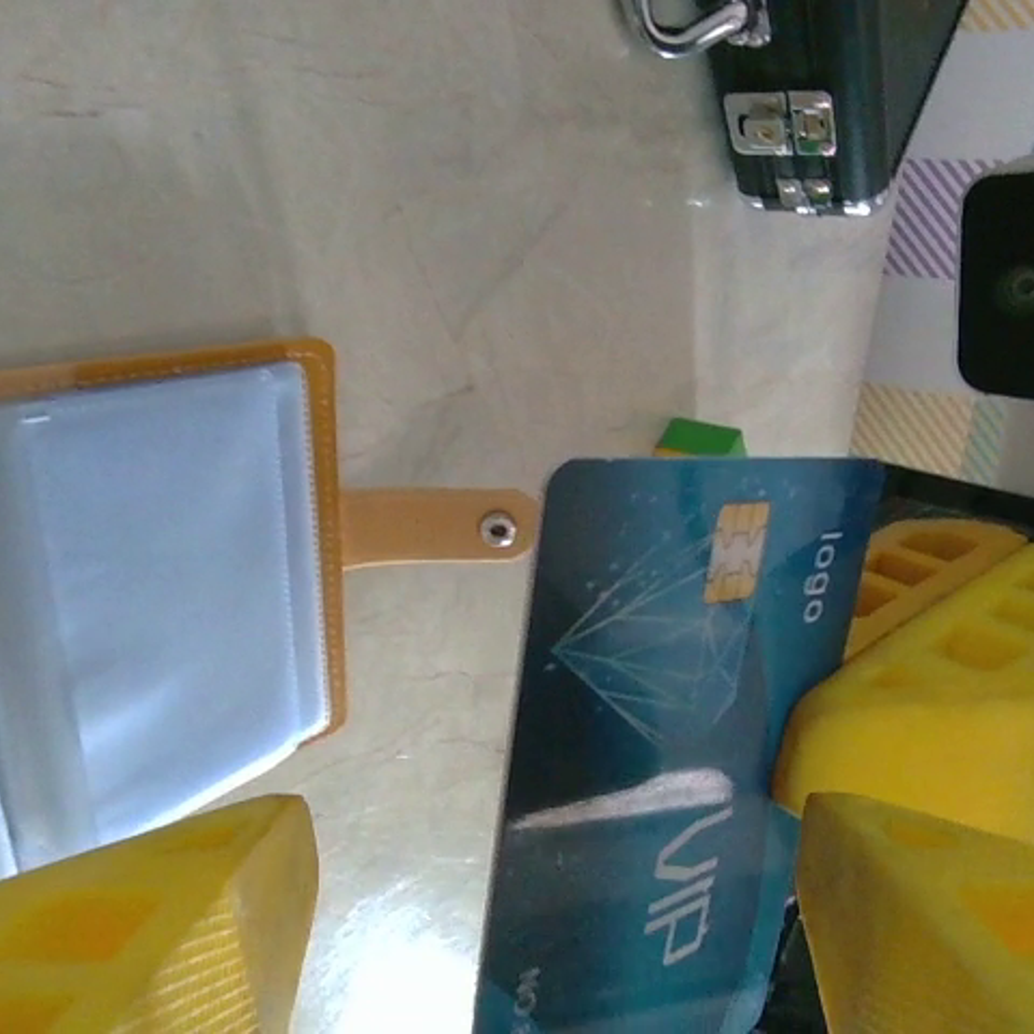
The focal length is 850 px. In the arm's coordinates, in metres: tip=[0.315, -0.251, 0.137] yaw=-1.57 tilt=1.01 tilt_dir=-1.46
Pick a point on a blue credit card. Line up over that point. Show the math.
Blue credit card: pixel (679, 733)
Spot straight below the gripper: (555, 839)
Offset right in the image ≈ 0.012 m
Offset up in the image ≈ 0.010 m
Image right, in the arm's axes = (cos(yaw), sin(yaw)) = (cos(-1.57), sin(-1.57)) = (0.001, -1.000)
Image up, in the arm's axes = (-sin(yaw), cos(yaw)) = (1.000, 0.001)
Move = offset right × image right + offset up × image up = 0.012 × (0.001, -1.000) + 0.010 × (1.000, 0.001) = (0.010, -0.012) m
New position = tip + move = (0.315, -0.251) + (0.010, -0.012) = (0.325, -0.263) m
Distance to move = √(0.010² + (-0.012)²) = 0.016 m
Lined up to begin with (within 0.02 m)? 0.016 < 0.02, so yes
